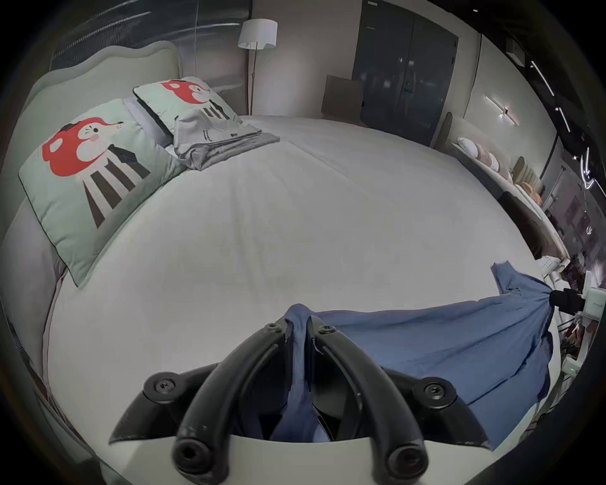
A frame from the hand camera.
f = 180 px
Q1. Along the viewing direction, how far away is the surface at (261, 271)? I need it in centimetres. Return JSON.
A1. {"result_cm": 23}

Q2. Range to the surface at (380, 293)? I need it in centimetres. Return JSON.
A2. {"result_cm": 22}

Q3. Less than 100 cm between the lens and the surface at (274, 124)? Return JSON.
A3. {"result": true}

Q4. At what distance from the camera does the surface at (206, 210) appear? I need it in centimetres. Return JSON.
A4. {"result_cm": 30}

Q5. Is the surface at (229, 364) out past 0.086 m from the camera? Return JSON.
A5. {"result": false}

